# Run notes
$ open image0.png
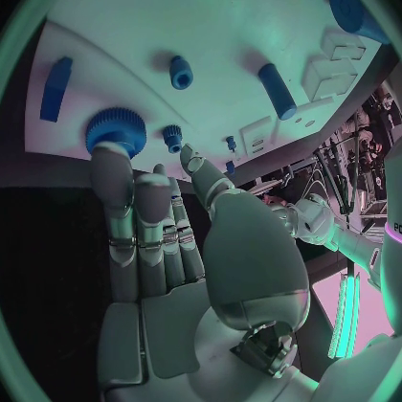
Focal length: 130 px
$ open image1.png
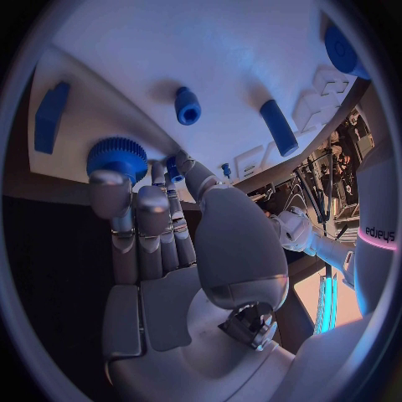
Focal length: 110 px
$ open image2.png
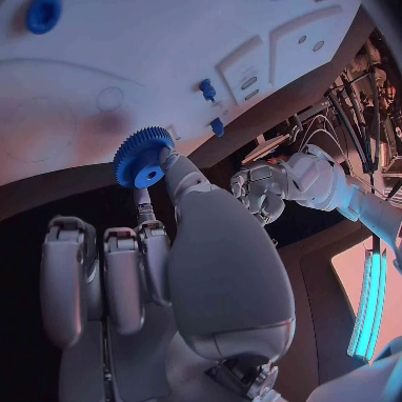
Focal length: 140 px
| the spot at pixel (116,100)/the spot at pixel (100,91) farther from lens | spot at pixel (116,100) |
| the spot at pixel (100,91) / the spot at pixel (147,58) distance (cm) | 4.3 |
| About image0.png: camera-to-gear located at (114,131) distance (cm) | 9.5 |
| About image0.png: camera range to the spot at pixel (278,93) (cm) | 8.7 |
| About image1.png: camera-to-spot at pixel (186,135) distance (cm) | 10.6 |
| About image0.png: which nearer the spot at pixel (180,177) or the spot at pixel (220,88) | spot at pixel (220,88) |
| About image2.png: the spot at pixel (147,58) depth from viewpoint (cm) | 8.4 |
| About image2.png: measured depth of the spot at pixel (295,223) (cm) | 271.3 |
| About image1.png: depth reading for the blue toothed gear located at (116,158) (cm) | 8.0 |
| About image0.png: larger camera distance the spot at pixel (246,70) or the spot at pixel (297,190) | spot at pixel (297,190) |
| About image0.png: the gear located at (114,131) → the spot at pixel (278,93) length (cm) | 14.7 |
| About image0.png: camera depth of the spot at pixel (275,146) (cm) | 28.9 |
